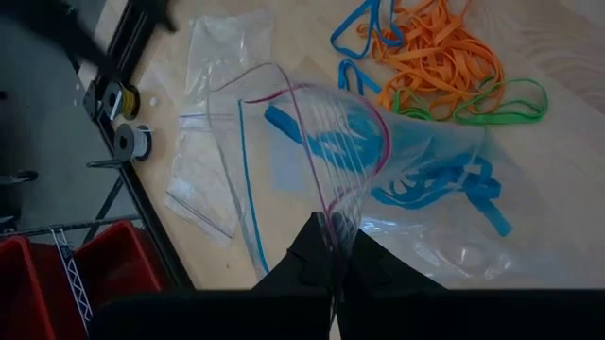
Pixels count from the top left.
Q: Could you tell me how far apart the surface at (138, 289) and the surface at (98, 78) really are (centimeters)?
A: 103
Q: Could you tell me how far apart the surface at (496, 249) and the surface at (316, 229) really are (centimeters)?
A: 25
Q: Could you tell me how far apart the surface at (151, 63) and the surface at (264, 188) really are (centimeters)?
A: 34
Q: am i right that the surface at (98, 78) is further from camera than the surface at (496, 249)
(Y/N)
A: Y
